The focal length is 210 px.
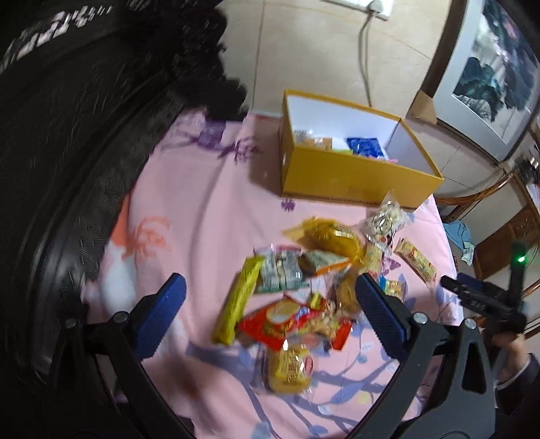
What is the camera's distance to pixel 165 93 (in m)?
0.387

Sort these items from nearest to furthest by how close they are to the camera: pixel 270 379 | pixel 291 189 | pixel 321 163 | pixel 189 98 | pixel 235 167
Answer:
pixel 270 379 → pixel 321 163 → pixel 291 189 → pixel 235 167 → pixel 189 98

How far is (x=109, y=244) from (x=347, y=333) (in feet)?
1.295

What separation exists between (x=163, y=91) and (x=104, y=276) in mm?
414

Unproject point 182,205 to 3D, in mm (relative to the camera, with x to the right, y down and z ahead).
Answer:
(-154, -18, 344)

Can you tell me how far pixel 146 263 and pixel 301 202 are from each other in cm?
28.3

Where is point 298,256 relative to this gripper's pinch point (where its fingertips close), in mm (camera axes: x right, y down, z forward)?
(45, 29, 184)

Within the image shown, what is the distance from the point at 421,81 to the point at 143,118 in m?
0.725

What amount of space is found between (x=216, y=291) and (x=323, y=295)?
0.512 feet

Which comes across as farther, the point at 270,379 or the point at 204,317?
the point at 204,317

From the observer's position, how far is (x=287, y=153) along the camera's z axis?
32.4cm

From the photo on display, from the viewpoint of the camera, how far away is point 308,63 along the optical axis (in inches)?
16.79

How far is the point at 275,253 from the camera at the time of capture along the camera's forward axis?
30.3cm

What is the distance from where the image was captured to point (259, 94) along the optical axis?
515mm

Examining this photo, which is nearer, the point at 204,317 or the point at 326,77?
the point at 204,317

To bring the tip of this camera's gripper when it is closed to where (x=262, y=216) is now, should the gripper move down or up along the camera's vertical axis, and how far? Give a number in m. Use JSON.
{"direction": "up", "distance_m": 0.032}

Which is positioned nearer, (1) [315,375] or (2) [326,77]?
(1) [315,375]

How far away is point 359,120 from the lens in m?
0.457

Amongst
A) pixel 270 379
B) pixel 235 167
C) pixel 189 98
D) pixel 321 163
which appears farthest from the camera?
pixel 189 98

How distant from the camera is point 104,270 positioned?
245mm

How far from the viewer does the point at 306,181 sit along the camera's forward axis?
0.338 meters

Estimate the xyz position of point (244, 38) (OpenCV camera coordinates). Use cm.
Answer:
(-6.3, -43.9, 37.5)

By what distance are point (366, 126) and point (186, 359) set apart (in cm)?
61.7

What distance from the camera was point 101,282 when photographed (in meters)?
0.235

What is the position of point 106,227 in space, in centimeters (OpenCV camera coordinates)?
(-23.5, 1.8, 23.0)

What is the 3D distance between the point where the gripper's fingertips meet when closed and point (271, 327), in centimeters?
12.5

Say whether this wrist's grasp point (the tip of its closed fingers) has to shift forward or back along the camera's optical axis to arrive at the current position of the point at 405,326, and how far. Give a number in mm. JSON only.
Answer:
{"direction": "back", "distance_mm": 70}
